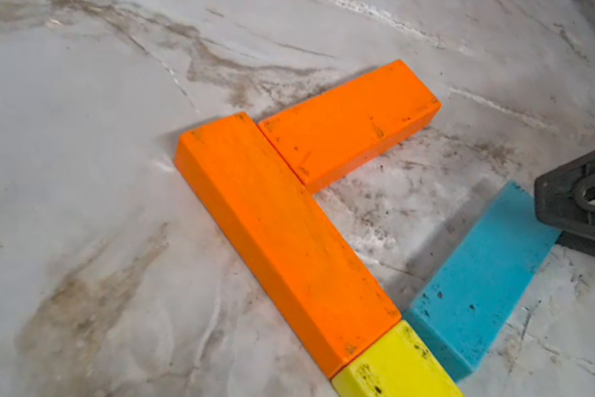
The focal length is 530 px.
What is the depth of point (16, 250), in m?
0.15
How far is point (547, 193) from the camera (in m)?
0.18
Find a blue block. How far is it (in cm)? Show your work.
Location: (457, 315)
Edges: (451, 254), (515, 306)
Span in pixels = √((515 - 451)² + (306 - 254)²) = 82 px
True span ≈ 2.9 cm
Distance from the camera = focal length × true span / span in pixels = 530 × 2.9 / 82 = 18.7 cm
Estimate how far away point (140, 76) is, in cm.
20.1
